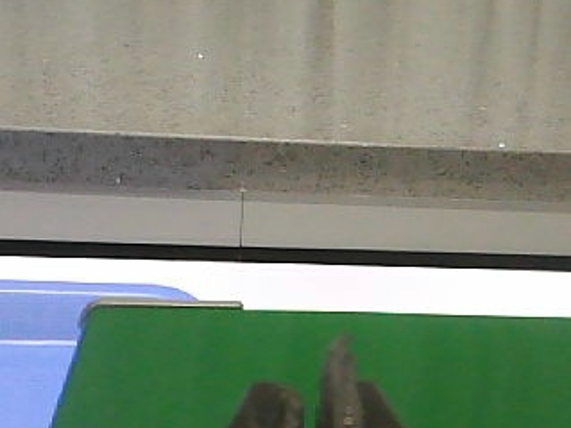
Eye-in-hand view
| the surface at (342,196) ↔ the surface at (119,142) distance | 6.1 inches. |
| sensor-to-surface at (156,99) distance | 25.6 inches. |
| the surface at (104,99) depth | 25.4 inches. |
